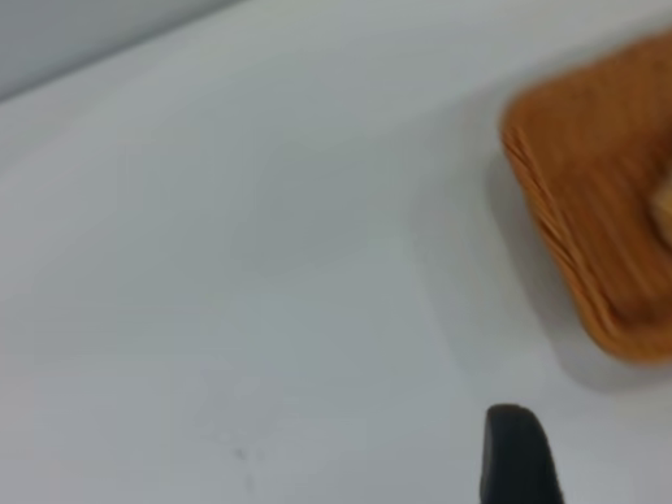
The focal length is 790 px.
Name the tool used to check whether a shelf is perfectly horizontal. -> A spirit level
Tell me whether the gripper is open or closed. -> Can't tell; only one fingertip is visible.
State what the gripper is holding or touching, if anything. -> The gripper doesn't appear to be holding or touching anything in view.
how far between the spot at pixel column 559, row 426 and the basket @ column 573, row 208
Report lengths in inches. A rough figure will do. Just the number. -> 6
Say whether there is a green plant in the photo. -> No, there isn't.
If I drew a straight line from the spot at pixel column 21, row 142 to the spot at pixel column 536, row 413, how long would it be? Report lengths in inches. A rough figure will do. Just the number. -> 19
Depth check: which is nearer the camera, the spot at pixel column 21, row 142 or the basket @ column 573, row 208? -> basket @ column 573, row 208
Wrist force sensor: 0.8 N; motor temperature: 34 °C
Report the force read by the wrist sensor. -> 0.8 N
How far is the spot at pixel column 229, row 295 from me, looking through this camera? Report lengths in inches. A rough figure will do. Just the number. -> 24
